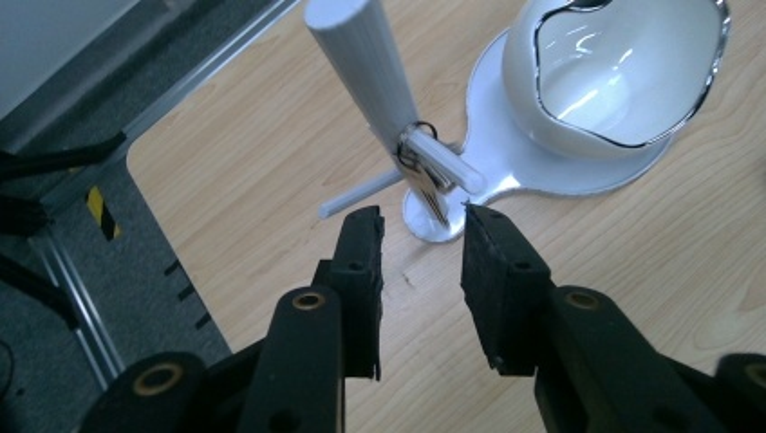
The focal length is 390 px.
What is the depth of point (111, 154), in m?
1.146
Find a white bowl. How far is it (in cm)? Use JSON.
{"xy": [609, 60], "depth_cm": 31.6}
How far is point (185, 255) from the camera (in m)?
0.382
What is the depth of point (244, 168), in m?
0.386
